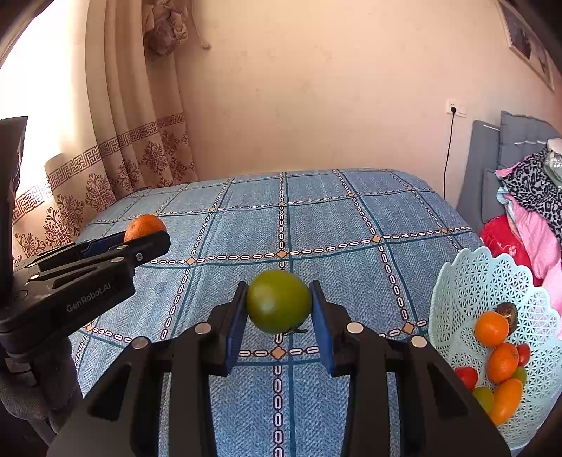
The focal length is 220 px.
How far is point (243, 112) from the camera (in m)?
0.97
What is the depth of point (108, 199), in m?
0.50
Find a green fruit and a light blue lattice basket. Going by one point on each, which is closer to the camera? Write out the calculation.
Green fruit: pixel (278, 298), depth ≈ 10.1 cm
Light blue lattice basket: pixel (459, 295), depth ≈ 15.8 cm
Comparison: 10.1 < 15.8
Closer to the camera: green fruit
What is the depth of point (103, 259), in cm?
9.0
